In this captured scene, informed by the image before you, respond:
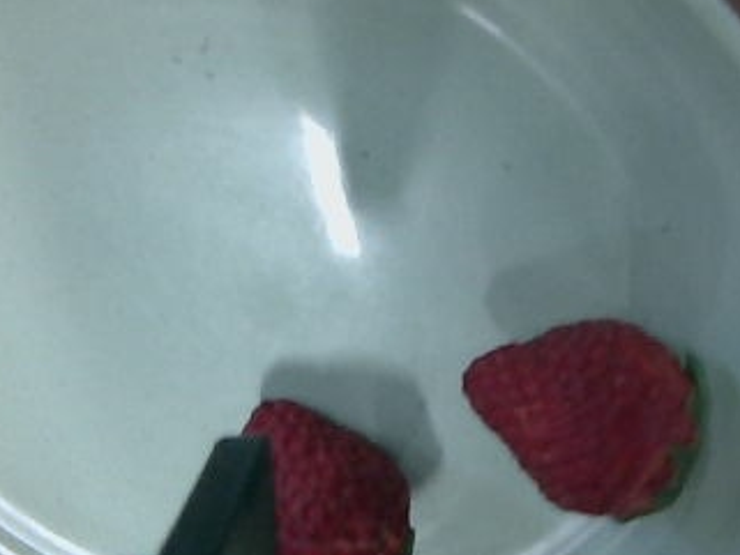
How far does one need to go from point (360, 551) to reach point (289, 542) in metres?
0.052

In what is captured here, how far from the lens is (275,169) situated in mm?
166

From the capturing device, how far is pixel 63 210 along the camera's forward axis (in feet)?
0.577

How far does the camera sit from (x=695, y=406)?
17.1 cm

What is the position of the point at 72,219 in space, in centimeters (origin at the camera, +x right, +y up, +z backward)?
(-4.7, 0.9, -17.7)

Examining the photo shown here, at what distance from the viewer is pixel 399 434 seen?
0.632 feet

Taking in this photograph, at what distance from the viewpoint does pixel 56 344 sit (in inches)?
7.57

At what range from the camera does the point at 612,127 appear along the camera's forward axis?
0.149 meters

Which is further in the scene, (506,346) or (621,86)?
(506,346)

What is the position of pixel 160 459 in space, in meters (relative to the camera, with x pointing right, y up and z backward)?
(-0.038, -0.033, -0.204)

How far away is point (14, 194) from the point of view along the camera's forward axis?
175mm

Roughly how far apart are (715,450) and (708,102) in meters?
0.065

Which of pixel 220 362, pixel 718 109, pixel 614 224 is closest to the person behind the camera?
pixel 718 109

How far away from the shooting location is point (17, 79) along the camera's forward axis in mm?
163

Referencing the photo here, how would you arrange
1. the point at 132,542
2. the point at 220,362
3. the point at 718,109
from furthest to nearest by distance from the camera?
the point at 132,542, the point at 220,362, the point at 718,109

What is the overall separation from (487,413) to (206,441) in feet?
0.183

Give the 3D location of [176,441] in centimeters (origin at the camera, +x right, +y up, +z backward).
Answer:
(-3.5, -2.9, -20.1)

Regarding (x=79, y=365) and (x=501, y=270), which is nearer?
(x=501, y=270)

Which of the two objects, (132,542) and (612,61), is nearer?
(612,61)

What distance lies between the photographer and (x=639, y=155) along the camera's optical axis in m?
0.150

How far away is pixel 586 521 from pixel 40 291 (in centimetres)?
10.3

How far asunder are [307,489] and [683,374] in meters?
0.063
